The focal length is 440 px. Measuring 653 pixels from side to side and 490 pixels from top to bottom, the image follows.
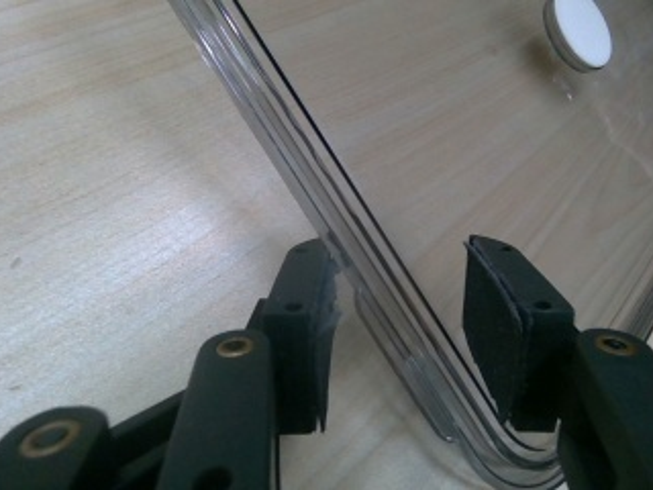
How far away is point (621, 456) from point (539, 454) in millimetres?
62

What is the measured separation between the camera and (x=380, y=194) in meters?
0.135

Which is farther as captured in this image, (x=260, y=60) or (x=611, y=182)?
(x=611, y=182)

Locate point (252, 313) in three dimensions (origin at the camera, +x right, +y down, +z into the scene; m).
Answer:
(-0.017, 0.016, 0.106)

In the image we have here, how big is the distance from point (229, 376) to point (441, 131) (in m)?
0.121

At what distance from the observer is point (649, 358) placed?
6.1 cm

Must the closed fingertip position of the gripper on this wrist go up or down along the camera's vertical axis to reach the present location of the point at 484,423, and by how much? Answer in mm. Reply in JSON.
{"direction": "down", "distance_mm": 34}

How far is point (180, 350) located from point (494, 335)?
0.068 meters

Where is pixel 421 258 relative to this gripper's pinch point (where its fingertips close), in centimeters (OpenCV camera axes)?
(1.0, -0.4, 1.4)

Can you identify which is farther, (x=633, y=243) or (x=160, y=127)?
(x=633, y=243)

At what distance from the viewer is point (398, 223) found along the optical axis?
0.134m

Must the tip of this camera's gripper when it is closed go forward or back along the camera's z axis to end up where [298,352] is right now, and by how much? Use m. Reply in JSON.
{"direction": "back", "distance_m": 0.041}

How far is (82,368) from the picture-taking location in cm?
9.4

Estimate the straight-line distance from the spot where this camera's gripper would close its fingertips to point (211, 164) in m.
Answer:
0.056

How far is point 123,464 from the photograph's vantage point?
6.3 centimetres

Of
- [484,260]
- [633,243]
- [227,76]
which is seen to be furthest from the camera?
[633,243]

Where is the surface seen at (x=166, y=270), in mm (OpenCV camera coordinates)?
(-37, 6, 107)

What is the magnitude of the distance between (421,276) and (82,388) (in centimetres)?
8.1

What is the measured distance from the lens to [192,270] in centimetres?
10.9

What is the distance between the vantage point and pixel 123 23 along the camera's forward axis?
0.124 metres

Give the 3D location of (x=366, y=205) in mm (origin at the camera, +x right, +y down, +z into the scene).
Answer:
(11, -11, 122)

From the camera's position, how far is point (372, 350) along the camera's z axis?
10.8 centimetres

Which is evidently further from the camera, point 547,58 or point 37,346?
point 547,58

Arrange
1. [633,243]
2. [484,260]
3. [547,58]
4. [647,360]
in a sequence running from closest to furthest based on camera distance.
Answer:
[647,360] < [484,260] < [633,243] < [547,58]

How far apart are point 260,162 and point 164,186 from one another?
26mm

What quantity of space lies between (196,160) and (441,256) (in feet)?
0.247

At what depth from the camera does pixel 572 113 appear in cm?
18.8
